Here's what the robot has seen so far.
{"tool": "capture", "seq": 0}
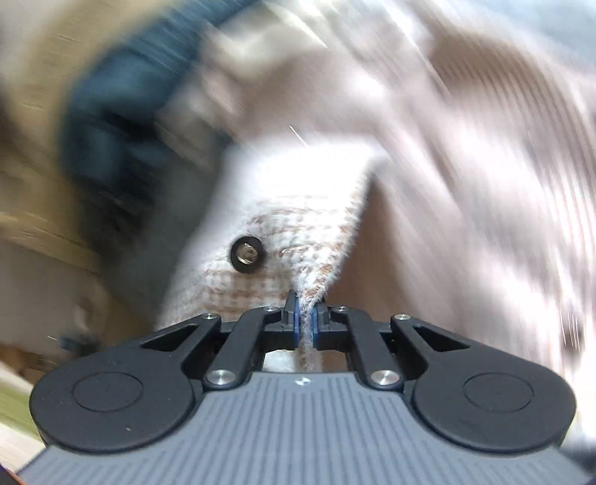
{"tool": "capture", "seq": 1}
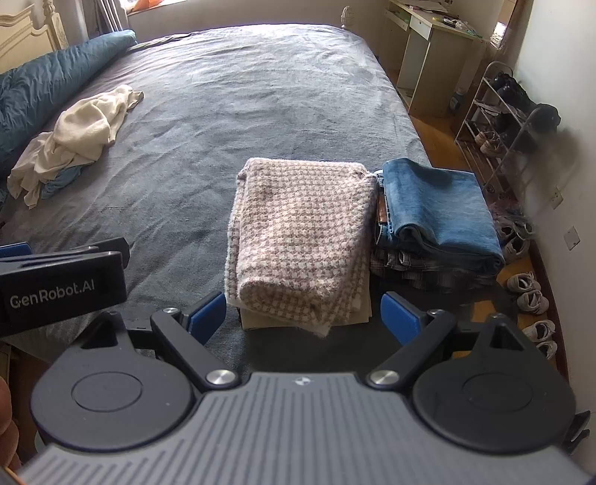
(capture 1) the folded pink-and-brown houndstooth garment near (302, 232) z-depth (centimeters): 40.0
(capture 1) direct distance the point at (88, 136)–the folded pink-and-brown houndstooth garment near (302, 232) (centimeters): 74.8
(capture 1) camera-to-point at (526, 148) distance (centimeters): 100.0
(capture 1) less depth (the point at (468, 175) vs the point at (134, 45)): point at (468, 175)
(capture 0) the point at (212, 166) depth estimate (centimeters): 62.3
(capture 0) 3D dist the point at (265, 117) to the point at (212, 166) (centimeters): 20.2
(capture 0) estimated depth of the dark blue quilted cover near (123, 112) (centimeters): 74.0
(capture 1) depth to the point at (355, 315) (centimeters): 43.2
